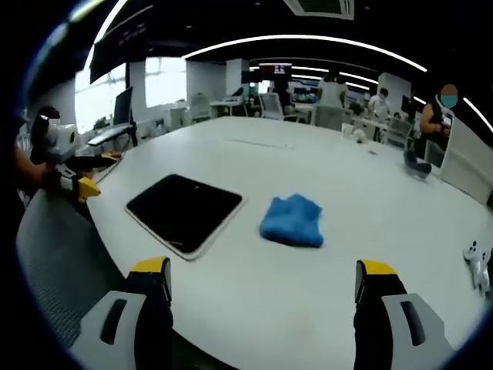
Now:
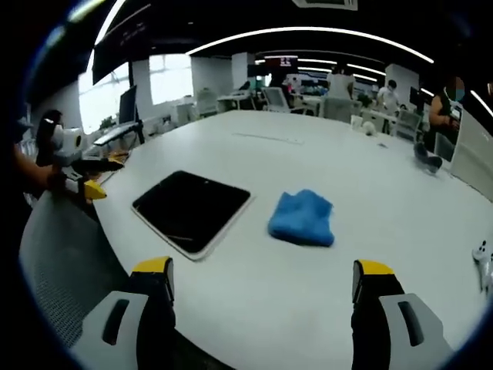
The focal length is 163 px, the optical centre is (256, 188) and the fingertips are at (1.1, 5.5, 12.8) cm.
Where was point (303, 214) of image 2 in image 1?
[293, 217]
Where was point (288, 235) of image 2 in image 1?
[279, 237]
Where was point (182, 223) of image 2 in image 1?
[176, 225]
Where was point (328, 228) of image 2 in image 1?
[317, 230]
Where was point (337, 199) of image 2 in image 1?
[327, 203]
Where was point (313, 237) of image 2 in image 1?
[303, 239]
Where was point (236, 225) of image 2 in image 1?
[228, 227]
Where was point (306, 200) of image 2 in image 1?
[296, 204]
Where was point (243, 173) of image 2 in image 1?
[236, 176]
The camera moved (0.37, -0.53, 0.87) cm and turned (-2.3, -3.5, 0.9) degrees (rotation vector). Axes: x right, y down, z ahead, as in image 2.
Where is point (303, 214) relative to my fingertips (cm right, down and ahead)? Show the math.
Match in image 1: (293, 217)
Lens distortion: small
Corrected for the turn = (293, 217) rotated by (2.3, 3.5, -0.9) degrees = (304, 210)
Parallax in y = 210 − 214 = -4 px, too small to triangulate
Depth ≈ 22.8 cm
Right of the camera ≈ 6.8 cm
Down from the camera ≈ 3.7 cm
Offset = (right, down, depth) − fingertips = (6.8, 3.7, 22.8) − (1.1, 5.5, 12.8) = (5.7, -1.8, 10.0) cm
Is that point where the fingertips would close? no
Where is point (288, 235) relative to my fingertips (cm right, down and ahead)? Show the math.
Match in image 1: (279, 237)
Lens distortion: small
Corrected for the turn = (279, 237) rotated by (2.3, 3.5, -0.9) degrees = (290, 230)
Parallax in y = 230 − 235 = -5 px, too small to triangulate
Depth ≈ 21.2 cm
Right of the camera ≈ 4.4 cm
Down from the camera ≈ 6.3 cm
Offset = (right, down, depth) − fingertips = (4.4, 6.3, 21.2) − (1.1, 5.5, 12.8) = (3.3, 0.8, 8.4) cm
Is that point where the fingertips would close? no
